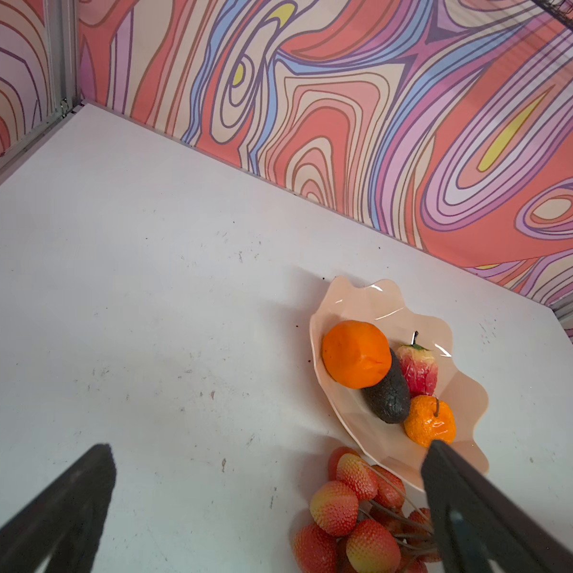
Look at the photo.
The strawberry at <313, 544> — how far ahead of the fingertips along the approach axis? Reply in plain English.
About 8.7 cm.
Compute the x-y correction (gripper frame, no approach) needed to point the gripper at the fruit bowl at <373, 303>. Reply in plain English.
Move 16.6 cm right and 14.8 cm down.
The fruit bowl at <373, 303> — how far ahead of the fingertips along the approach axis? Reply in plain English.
About 34.1 cm.
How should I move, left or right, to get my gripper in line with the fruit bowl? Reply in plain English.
Hmm, right.
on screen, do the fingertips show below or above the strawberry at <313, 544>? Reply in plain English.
In the frame, the fingertips are above the strawberry at <313, 544>.
